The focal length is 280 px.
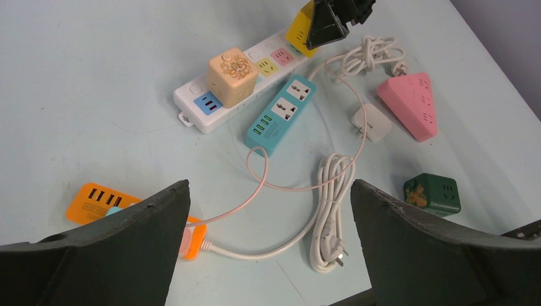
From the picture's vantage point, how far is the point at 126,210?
10.1 cm

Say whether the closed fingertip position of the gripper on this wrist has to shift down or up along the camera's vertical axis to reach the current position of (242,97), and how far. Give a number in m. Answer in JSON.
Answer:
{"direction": "up", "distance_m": 0.103}

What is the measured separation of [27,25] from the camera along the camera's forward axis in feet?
1.438

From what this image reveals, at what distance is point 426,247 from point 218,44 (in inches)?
20.11

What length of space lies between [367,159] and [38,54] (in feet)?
1.818

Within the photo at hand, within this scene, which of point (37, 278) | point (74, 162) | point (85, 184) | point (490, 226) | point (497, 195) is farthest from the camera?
point (497, 195)

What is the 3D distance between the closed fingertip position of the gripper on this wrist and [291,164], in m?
0.291

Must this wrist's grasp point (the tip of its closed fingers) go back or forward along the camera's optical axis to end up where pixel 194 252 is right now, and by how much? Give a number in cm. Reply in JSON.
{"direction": "forward", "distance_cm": 18.5}

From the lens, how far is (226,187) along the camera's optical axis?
1.311 ft

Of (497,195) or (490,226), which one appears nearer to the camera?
(490,226)

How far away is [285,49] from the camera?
50.1cm

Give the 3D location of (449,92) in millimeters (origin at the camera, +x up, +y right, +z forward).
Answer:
(135, 389, 599)

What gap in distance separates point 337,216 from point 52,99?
0.448 meters

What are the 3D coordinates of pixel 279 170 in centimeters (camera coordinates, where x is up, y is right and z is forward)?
(-2.7, 1.1, 43.0)

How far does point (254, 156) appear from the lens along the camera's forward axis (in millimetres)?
430

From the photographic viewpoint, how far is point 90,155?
375mm

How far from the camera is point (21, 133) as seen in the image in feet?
1.206

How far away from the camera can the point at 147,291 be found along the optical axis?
0.098m

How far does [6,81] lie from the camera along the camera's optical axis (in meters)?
0.393

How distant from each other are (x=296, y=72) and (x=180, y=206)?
0.433 metres

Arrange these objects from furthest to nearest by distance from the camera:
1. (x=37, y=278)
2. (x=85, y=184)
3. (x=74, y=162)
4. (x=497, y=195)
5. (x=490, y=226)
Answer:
(x=497, y=195) > (x=490, y=226) > (x=74, y=162) > (x=85, y=184) > (x=37, y=278)

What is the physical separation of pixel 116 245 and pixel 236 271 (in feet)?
0.998

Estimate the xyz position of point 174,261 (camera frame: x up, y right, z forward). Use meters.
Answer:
(-0.050, -0.046, 0.127)

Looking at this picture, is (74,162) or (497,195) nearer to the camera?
(74,162)

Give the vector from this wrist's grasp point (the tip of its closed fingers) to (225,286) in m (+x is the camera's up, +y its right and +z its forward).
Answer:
(-0.150, -0.058, 0.196)

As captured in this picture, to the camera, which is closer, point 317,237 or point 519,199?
point 317,237

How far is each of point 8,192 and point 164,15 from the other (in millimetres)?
374
